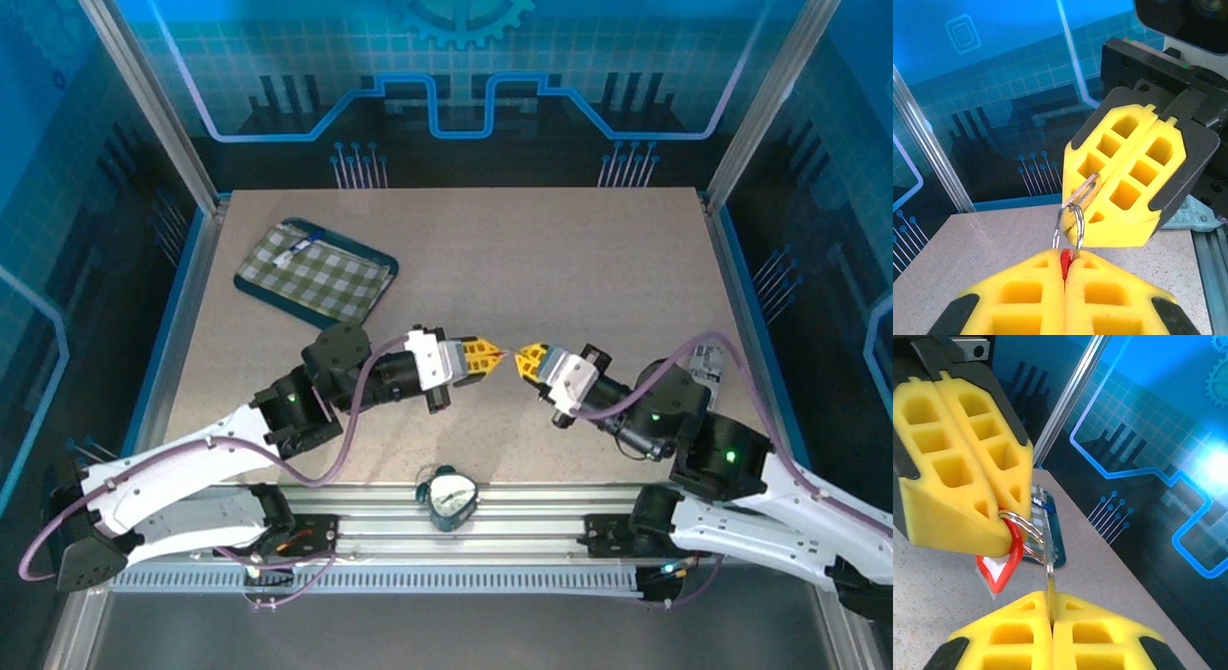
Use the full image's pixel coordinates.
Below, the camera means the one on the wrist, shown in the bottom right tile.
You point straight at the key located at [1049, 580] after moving 1mm left and 16mm up.
